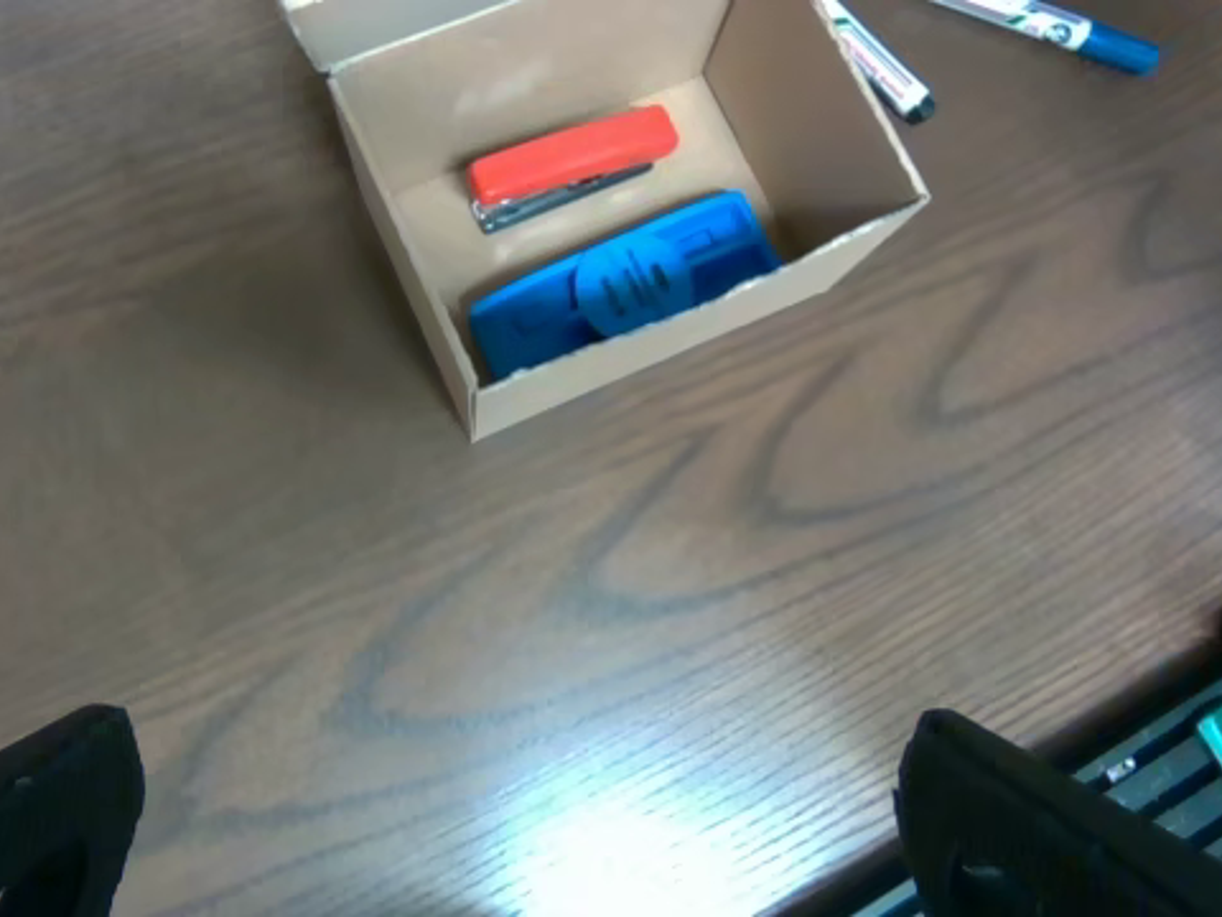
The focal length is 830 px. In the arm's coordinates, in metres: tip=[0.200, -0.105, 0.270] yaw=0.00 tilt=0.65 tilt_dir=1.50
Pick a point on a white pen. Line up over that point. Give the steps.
White pen: pixel (894, 80)
Going straight down, the gripper lands at: (475, 657)
Offset right in the picture ≈ 0.205 m
Offset up in the picture ≈ 0.285 m
Picture right, in the arm's axes = (cos(yaw), sin(yaw)) = (cos(0.00), sin(0.00)) = (1.000, 0.000)
Picture up, in the arm's axes = (-sin(yaw), cos(yaw)) = (0.000, 1.000)
Move = offset right * picture right + offset up * picture up = 0.205 * (1.000, 0.000) + 0.285 * (0.000, 1.000) = (0.205, 0.285) m
New position = tip + move = (0.200, -0.105) + (0.205, 0.285) = (0.405, 0.180) m
Distance to move = sqrt(0.205^2 + 0.285^2) = 0.351 m
Lined up before the move (within 0.02 m)? 0.351 >= 0.02, so no
